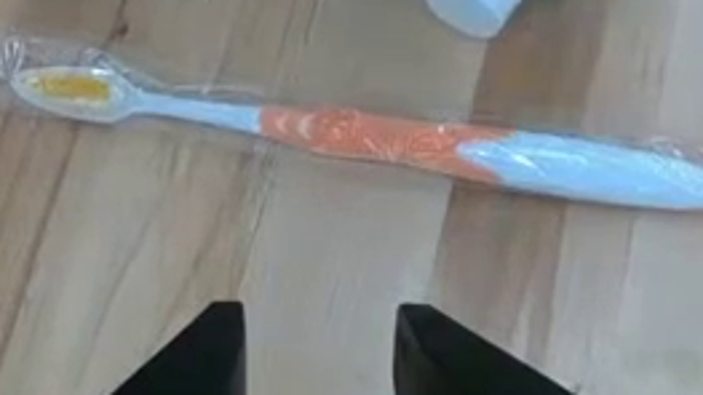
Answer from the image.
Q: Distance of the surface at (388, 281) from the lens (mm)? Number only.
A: 214
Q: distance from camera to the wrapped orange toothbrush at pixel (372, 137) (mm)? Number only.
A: 219
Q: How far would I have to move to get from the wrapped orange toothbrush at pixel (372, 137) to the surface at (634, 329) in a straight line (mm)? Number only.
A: 76
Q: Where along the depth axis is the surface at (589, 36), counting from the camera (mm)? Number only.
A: 229
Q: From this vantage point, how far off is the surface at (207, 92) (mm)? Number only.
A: 227
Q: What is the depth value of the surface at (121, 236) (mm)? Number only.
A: 218
